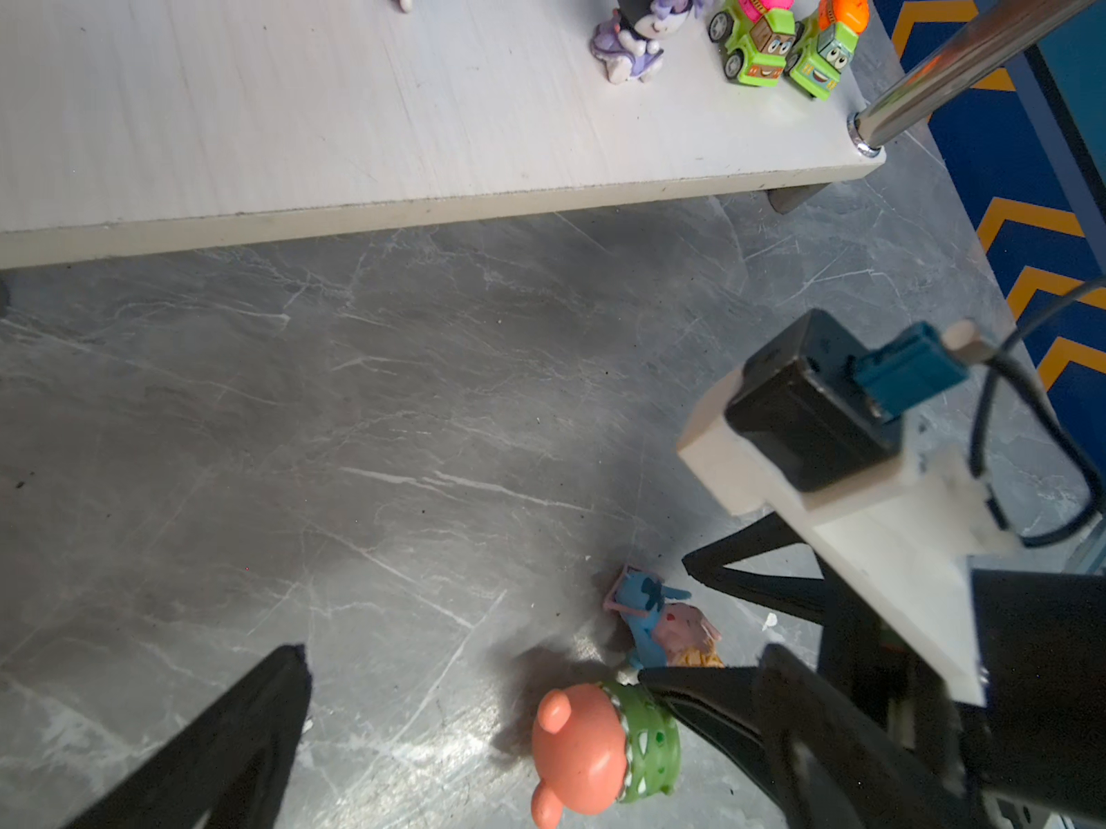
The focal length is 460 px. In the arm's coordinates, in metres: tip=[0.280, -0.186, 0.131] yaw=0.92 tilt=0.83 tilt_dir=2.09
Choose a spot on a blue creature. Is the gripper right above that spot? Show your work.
Blue creature: at (639, 597)
Going straight down, the gripper lands at: (418, 609)
Gap right in the image ≈ 0.097 m
Gap up in the image ≈ 0.002 m
Image right, in the arm's axes = (cos(yaw), sin(yaw)) = (cos(0.92), sin(0.92)) = (0.606, 0.796)
Image up, in the arm's axes = (-sin(yaw), cos(yaw)) = (-0.796, 0.606)
Move = gap right × image right + gap up × image up = 0.097 × (0.606, 0.796) + 0.002 × (-0.796, 0.606) = (0.057, 0.078) m
New position = tip + move = (0.280, -0.186) + (0.057, 0.078) = (0.337, -0.108) m
Distance to move = √(0.057² + 0.078²) = 0.097 m
Lined up (within 0.02 m)? 0.097 ≥ 0.02, so no
